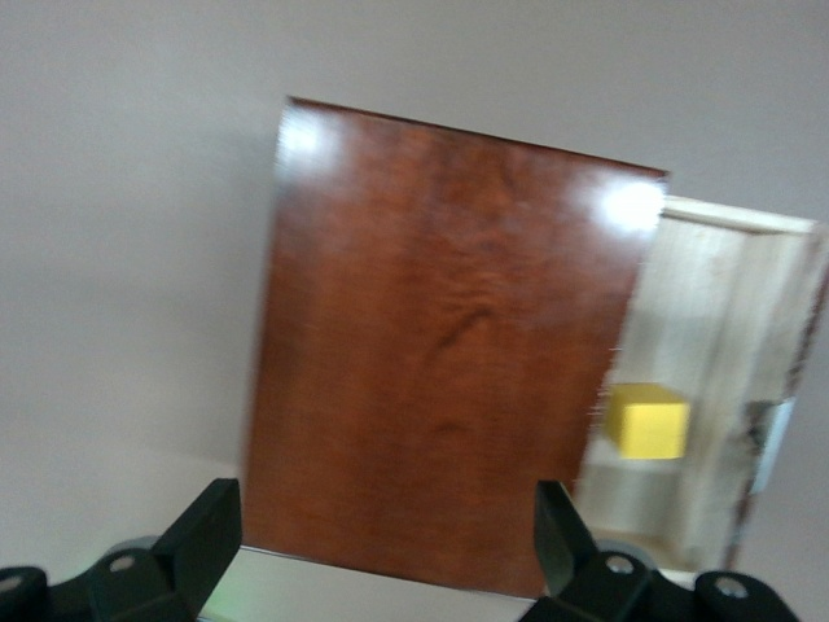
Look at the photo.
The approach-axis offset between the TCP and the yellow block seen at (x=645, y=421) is 243 millimeters.
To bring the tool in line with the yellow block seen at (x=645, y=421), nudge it right.
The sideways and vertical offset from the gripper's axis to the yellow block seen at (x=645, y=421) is 196 millimeters to the right and 45 millimeters down.
